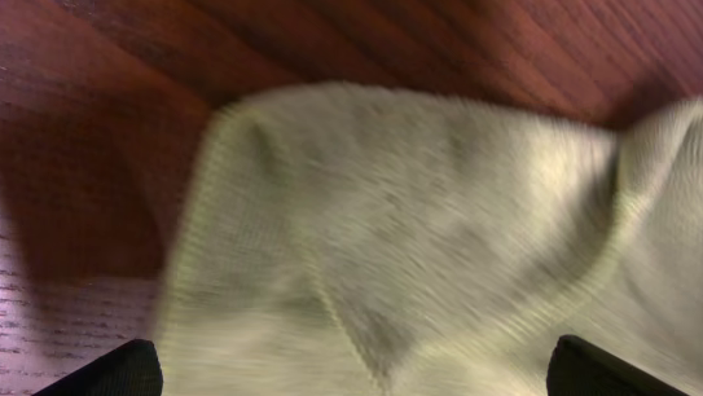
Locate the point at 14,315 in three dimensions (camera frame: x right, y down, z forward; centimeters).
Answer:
(-8.2, 2.8, 9.9)

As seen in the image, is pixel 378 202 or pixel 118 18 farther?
pixel 378 202

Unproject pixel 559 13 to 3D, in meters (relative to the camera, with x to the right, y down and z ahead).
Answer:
(0.078, -0.069, 0.159)

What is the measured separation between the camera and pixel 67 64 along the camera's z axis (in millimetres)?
92

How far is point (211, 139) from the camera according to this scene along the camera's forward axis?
111 mm

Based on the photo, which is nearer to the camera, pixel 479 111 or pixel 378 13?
pixel 378 13

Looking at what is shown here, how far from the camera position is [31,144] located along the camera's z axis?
93mm

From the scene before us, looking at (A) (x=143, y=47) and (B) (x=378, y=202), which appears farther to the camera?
(B) (x=378, y=202)

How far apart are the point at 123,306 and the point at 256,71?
0.072 meters

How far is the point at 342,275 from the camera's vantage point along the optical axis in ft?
0.460

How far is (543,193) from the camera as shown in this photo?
17.9cm

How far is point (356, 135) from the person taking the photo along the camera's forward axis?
0.131 metres

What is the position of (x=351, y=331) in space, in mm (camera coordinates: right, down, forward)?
(0, 48, 148)

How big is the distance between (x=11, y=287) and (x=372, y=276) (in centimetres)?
10.1

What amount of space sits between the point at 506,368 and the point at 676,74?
0.542 ft

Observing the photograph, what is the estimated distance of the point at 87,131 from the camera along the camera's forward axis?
0.318ft

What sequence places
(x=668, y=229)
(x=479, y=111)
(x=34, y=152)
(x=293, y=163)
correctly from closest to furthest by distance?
(x=34, y=152), (x=293, y=163), (x=479, y=111), (x=668, y=229)

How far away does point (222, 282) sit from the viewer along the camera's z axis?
0.123 m

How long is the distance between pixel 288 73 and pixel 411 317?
10.0 cm

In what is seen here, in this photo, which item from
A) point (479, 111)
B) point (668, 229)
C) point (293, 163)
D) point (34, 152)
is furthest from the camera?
point (668, 229)

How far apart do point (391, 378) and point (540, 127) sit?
117 millimetres

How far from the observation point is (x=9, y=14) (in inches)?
3.37
